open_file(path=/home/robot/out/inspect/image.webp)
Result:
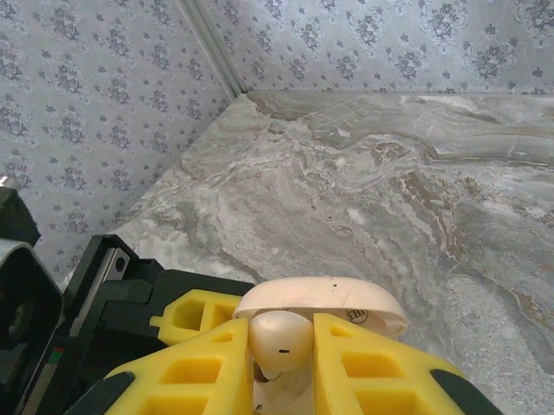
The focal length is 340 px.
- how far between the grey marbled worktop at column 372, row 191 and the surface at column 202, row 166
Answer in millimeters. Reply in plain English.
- The segment joining the grey marbled worktop at column 372, row 191 and the surface at column 202, row 166 has a length of 348 mm.
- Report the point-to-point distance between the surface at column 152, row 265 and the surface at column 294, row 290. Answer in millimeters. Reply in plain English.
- The real-world distance between the surface at column 152, row 265 and the surface at column 294, row 290 is approximately 82 mm.
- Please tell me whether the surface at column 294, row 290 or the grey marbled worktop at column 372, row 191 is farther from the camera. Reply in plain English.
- Of the surface at column 294, row 290 and the grey marbled worktop at column 372, row 191, the more distant from the viewpoint is the grey marbled worktop at column 372, row 191.
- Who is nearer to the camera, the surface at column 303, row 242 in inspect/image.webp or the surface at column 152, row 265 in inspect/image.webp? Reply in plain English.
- Depth-wise, of the surface at column 303, row 242 in inspect/image.webp and the surface at column 152, row 265 in inspect/image.webp, the nearer is the surface at column 152, row 265 in inspect/image.webp.
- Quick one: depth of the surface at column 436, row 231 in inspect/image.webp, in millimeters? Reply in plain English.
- The surface at column 436, row 231 in inspect/image.webp sits 375 mm from the camera.
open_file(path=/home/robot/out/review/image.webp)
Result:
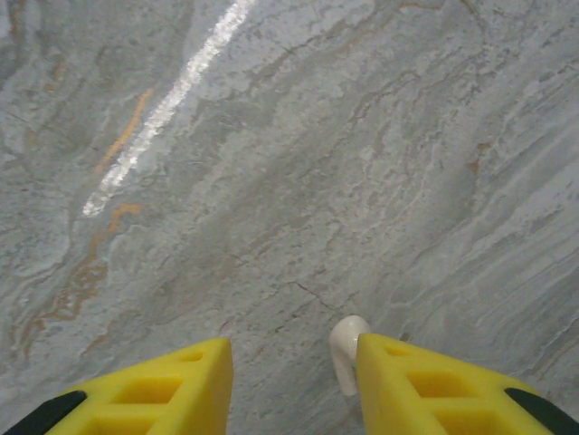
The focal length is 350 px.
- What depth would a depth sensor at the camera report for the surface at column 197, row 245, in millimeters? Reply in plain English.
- The surface at column 197, row 245 has a depth from the camera of 129 mm.
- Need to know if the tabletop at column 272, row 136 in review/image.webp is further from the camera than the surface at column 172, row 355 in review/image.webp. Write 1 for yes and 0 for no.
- 1
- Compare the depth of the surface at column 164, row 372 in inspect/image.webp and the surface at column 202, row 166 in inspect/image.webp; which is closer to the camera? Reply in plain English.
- Weighing the surface at column 164, row 372 in inspect/image.webp against the surface at column 202, row 166 in inspect/image.webp for camera distance, the nearer is the surface at column 164, row 372 in inspect/image.webp.
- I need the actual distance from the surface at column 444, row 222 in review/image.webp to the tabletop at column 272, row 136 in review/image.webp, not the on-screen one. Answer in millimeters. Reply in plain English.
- A straight line from the surface at column 444, row 222 in review/image.webp to the tabletop at column 272, row 136 in review/image.webp would be 69 mm long.
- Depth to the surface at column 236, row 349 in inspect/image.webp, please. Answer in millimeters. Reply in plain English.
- The camera depth at the surface at column 236, row 349 in inspect/image.webp is 73 mm.
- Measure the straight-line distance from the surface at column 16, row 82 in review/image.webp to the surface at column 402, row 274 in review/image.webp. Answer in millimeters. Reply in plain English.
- The distance of the surface at column 16, row 82 in review/image.webp from the surface at column 402, row 274 in review/image.webp is about 155 mm.
